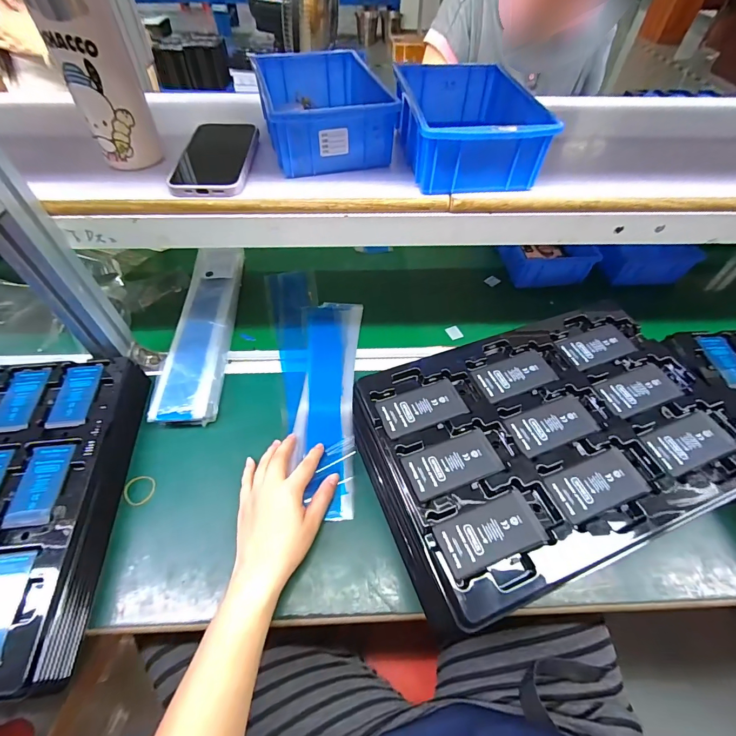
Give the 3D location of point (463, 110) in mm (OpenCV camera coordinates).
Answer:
(125, -335, 496)

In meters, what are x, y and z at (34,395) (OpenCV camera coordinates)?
(-0.398, 0.033, 0.455)

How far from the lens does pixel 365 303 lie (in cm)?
63.8

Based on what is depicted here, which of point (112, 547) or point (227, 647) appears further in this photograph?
point (112, 547)

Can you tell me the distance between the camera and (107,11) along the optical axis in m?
0.332

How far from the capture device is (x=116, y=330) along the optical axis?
0.484 metres

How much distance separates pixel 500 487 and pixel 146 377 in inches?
18.20

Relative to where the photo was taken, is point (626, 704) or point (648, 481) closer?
point (648, 481)

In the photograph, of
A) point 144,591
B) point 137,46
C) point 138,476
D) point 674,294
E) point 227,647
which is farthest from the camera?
point 674,294

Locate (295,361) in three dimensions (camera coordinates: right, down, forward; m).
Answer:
(-0.104, -0.009, 0.550)

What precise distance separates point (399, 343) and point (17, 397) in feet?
1.600

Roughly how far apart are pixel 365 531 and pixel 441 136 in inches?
16.02

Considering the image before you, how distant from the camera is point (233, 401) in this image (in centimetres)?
51.3

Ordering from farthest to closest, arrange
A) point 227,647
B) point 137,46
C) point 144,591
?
1. point 137,46
2. point 144,591
3. point 227,647

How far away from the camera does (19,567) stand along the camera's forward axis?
0.349m

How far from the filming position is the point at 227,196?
1.265ft

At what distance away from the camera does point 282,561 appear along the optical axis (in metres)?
0.370

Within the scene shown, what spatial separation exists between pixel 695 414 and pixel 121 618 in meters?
0.595

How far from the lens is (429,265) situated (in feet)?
2.262

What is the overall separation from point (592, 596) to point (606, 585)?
19 millimetres

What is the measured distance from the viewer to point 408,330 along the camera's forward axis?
1.990 ft

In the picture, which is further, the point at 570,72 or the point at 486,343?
the point at 570,72

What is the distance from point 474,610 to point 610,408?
235 mm
